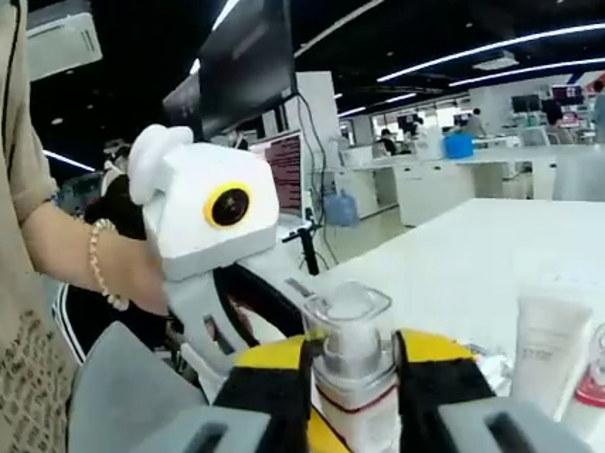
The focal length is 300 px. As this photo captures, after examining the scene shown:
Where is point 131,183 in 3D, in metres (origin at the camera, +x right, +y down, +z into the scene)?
(-0.096, -0.021, 0.145)

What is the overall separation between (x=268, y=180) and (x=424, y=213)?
2.973 meters

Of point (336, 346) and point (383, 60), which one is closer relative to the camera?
point (336, 346)

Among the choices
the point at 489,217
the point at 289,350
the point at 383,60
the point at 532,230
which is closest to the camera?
the point at 289,350

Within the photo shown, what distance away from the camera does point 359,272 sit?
0.718m

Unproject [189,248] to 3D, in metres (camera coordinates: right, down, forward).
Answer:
(-0.058, 0.012, 0.144)

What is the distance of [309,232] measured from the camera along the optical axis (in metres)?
0.741

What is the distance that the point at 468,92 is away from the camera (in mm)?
4429

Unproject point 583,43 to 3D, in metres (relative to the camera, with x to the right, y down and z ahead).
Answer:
(4.432, -2.980, 2.456)

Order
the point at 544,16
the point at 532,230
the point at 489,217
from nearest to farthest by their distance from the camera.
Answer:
the point at 532,230, the point at 489,217, the point at 544,16

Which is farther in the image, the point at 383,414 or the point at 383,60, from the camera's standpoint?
the point at 383,60

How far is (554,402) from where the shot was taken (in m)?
0.135

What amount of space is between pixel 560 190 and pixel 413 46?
12.696 ft

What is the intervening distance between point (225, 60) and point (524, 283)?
0.918m

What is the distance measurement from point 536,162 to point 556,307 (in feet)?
7.512

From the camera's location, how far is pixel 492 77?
410.7 centimetres

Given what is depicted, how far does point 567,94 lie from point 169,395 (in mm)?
5225

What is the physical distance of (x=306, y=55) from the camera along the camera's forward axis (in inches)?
157.39

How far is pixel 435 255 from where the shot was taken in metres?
0.692

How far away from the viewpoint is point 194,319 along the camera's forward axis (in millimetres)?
142

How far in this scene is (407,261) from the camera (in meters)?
0.708

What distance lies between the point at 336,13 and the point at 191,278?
359.4 centimetres

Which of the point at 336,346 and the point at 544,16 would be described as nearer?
the point at 336,346
